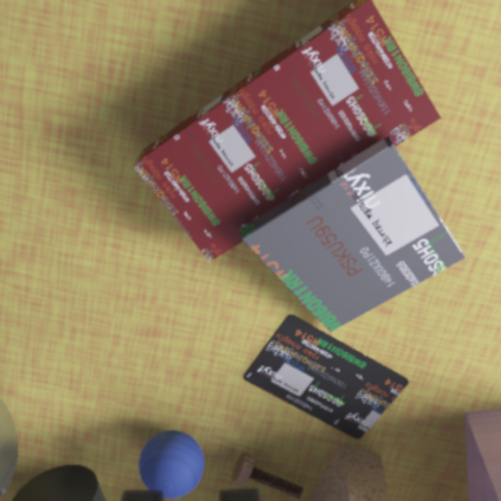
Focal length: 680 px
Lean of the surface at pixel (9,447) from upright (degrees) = 0
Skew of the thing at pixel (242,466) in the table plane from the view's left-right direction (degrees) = 26
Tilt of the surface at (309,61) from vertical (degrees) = 90
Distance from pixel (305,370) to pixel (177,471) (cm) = 9
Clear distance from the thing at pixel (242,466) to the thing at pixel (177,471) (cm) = 2
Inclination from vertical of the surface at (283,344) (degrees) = 90
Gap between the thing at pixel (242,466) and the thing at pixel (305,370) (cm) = 4
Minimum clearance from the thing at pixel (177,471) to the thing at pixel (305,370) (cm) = 5
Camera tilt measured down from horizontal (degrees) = 65
